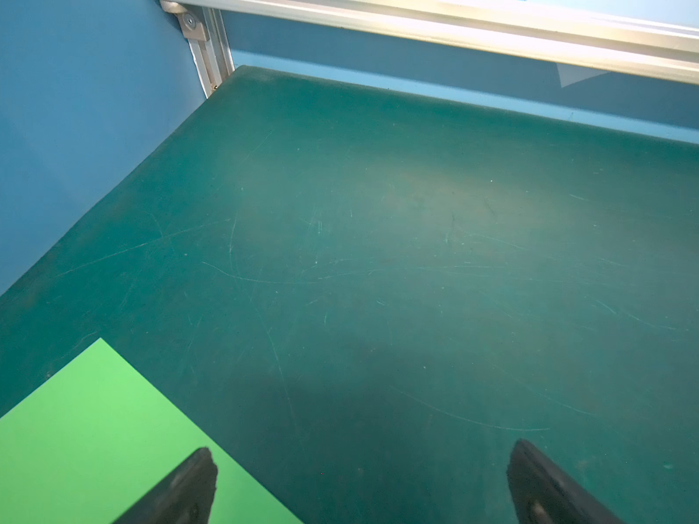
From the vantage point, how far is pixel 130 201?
0.23 metres

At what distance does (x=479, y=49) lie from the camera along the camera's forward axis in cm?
31.0

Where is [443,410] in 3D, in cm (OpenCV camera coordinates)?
(4.9, 7.3, 14.9)

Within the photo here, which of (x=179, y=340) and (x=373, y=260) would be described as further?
(x=373, y=260)

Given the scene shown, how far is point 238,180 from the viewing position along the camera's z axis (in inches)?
9.66

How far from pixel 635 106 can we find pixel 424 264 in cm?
32.3

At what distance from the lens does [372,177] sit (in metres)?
0.25

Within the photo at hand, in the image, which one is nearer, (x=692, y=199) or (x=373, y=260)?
(x=373, y=260)

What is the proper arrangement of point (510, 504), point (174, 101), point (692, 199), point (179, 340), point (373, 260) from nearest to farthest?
point (510, 504) → point (179, 340) → point (373, 260) → point (692, 199) → point (174, 101)

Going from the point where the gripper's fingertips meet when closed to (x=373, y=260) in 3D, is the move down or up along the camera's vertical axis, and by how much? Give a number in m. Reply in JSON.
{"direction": "up", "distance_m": 0.055}

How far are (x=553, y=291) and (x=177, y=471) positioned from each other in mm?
219

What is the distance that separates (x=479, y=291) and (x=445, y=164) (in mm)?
126

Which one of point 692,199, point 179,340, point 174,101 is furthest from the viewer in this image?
point 174,101

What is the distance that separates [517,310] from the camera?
0.602 feet

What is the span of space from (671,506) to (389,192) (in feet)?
0.75

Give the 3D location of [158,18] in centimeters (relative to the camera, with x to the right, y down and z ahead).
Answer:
(-19.7, -23.6, 32.1)

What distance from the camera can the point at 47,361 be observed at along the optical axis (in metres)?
0.16

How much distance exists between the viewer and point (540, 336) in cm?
17.4

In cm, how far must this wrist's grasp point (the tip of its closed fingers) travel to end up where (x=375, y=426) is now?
5.8

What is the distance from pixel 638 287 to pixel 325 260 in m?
0.22

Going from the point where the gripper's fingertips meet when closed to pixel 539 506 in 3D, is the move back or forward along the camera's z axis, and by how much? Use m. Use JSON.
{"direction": "back", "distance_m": 0.021}

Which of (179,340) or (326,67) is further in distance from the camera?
(326,67)

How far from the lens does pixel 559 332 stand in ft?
0.57

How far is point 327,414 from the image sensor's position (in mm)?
148

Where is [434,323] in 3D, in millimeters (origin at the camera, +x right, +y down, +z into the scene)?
(52, 36, 177)

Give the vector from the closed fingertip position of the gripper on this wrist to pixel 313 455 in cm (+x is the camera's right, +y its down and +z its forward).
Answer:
(-2.0, 3.2, 4.5)

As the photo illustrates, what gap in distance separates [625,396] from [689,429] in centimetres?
3.2
